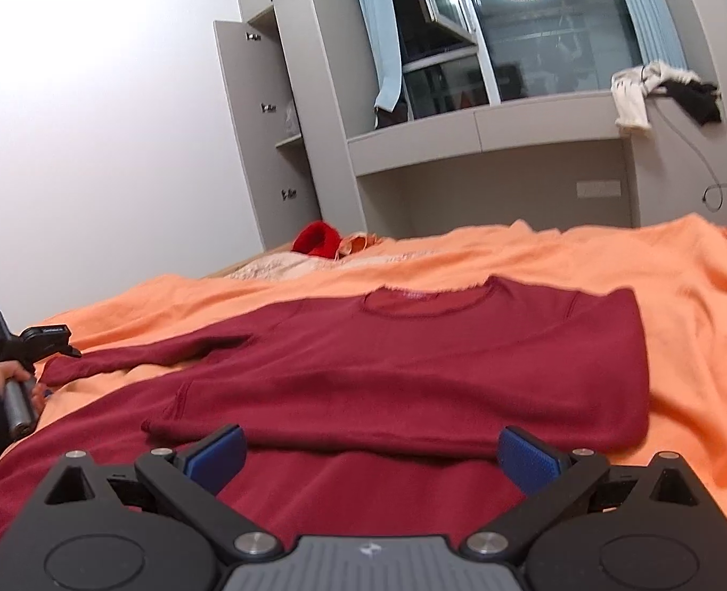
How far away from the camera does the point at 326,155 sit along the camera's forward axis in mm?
2047

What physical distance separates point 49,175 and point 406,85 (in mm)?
2036

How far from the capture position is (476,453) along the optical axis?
0.628ft

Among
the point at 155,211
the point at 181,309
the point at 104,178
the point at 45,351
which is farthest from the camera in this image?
the point at 155,211

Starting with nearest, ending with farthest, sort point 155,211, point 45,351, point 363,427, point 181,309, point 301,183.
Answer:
point 363,427, point 45,351, point 181,309, point 155,211, point 301,183

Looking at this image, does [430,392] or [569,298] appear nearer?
[430,392]

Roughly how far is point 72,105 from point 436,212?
6.976 ft

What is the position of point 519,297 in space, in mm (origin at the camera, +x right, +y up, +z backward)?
(159, 0, -382)

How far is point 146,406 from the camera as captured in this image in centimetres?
31.9

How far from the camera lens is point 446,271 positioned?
57.4 cm

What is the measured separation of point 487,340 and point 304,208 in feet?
7.30

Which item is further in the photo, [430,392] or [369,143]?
[369,143]

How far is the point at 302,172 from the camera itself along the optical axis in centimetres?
240.5

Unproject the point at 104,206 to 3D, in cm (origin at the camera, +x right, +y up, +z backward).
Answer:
(-117.0, 43.4, -148.9)

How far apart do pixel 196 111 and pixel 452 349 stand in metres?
2.07

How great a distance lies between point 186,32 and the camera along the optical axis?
5.599 ft

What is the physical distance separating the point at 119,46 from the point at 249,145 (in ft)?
3.23

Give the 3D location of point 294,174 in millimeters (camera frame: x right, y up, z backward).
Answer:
(-425, 756, -2358)

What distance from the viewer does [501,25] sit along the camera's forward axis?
197.5cm

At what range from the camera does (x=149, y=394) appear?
0.34m

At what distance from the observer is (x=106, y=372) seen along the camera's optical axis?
1.578 ft

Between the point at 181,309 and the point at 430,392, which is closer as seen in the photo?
the point at 430,392

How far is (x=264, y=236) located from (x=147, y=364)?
5.913ft
